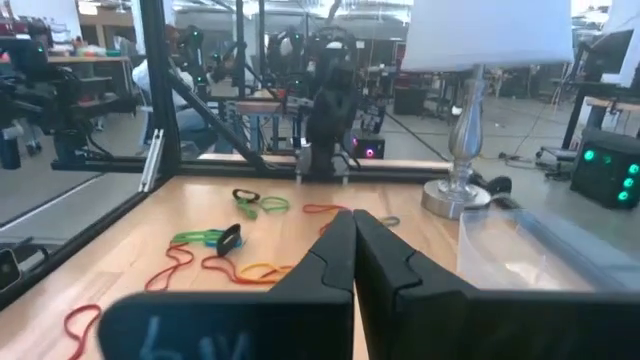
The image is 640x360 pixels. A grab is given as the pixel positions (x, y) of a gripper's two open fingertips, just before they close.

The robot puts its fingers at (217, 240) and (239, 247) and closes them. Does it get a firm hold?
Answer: Yes

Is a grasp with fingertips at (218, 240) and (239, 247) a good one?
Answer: Yes

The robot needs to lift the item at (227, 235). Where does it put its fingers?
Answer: [[213, 238], [246, 248]]

